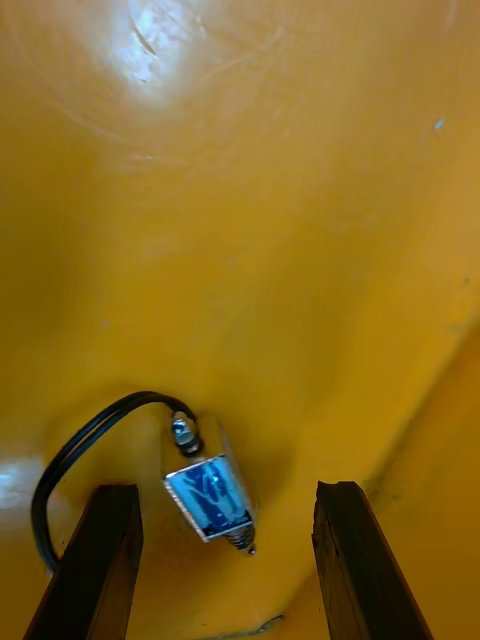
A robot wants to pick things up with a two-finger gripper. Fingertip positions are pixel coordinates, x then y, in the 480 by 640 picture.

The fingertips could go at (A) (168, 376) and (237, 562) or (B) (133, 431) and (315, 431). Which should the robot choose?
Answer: A

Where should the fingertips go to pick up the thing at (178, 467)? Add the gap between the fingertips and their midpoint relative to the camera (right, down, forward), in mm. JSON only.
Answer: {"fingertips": [[144, 522], [272, 454]], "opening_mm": 38, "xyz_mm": [-6, 48, 107]}

